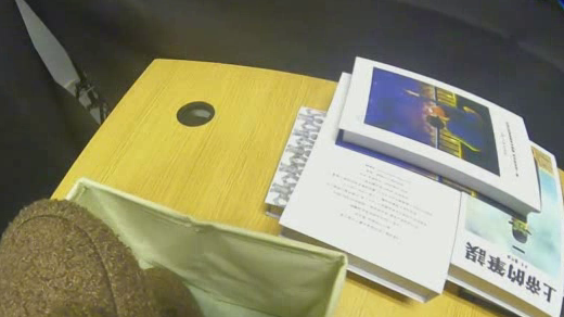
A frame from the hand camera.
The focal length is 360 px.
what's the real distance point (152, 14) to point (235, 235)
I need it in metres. Around 0.576 m, point to point.
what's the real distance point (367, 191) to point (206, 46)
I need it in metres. Around 0.452 m, point to point.
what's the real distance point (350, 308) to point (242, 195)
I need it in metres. Around 0.193 m, point to point.
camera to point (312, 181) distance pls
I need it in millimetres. 351 mm or so.
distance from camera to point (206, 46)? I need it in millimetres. Roughly 639 mm from the viewpoint.
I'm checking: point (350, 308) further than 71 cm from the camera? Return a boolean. False
